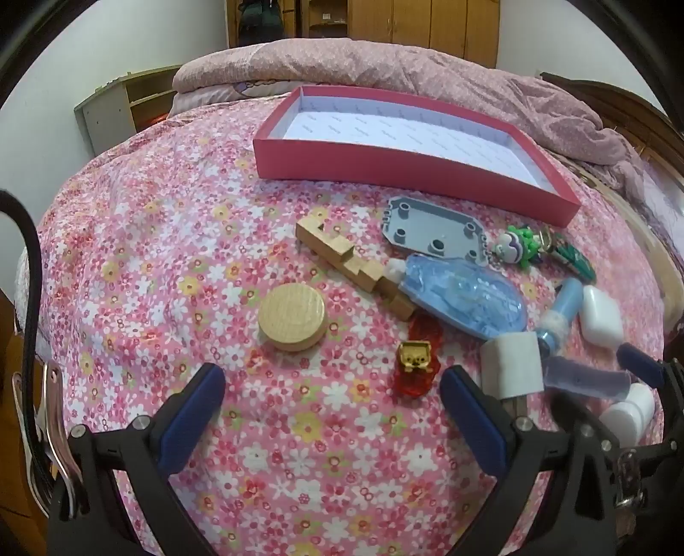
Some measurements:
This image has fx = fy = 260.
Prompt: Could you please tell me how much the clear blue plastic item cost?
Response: Sorry, the photo can't show its price.

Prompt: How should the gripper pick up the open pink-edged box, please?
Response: Grip one side wall gently and keep it level.

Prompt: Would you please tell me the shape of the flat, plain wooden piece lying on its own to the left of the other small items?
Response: It's a round disc.

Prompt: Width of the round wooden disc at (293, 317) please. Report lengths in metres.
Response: 0.030

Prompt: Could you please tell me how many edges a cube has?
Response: Twelve edges.

